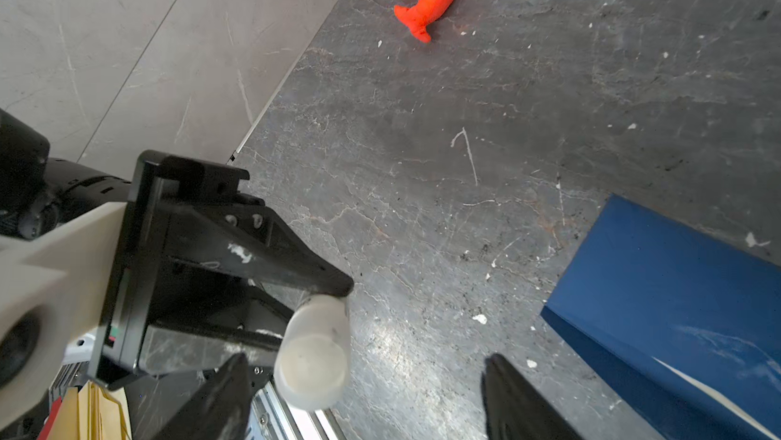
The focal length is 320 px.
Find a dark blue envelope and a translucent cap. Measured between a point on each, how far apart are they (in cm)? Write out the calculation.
Dark blue envelope: at (697, 304), depth ≈ 23.7 cm
Translucent cap: at (313, 352), depth ≈ 10.7 cm
Gap in the image plane ≈ 26.5 cm
Depth gap = 23.7 - 10.7 = 13.0 cm
Total distance = √(gap in the image plane² + depth gap²) = √(26.5² + 13.0²) = 29.5 cm
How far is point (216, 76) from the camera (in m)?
0.592
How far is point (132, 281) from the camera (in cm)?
13.5
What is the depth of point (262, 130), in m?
0.578
